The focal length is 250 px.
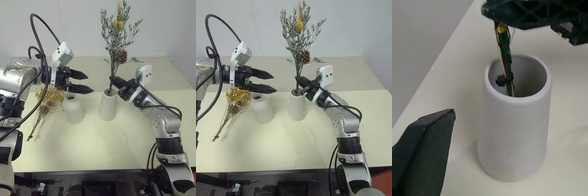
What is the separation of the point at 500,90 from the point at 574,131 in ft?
0.523

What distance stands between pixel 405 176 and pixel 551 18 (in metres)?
0.135

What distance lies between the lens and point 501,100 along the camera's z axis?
0.651 feet

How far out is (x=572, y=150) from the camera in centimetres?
30.8

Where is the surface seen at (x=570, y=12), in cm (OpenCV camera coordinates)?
(5.4, -5.8, 16.4)

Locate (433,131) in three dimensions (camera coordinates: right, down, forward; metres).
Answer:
(-0.018, 0.011, 0.081)

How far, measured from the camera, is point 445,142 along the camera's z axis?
9.2cm

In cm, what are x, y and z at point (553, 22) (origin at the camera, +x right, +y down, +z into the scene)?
(4.3, -5.0, 16.4)

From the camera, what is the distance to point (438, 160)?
0.274ft

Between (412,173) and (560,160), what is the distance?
0.870ft

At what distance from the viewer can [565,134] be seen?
322mm

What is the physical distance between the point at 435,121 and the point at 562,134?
0.874 feet

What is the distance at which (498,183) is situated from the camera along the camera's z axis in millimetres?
290

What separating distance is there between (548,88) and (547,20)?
6.0 centimetres

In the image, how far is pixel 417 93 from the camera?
1.237 feet

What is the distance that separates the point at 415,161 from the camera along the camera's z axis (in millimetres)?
67

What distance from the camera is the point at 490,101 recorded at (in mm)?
205
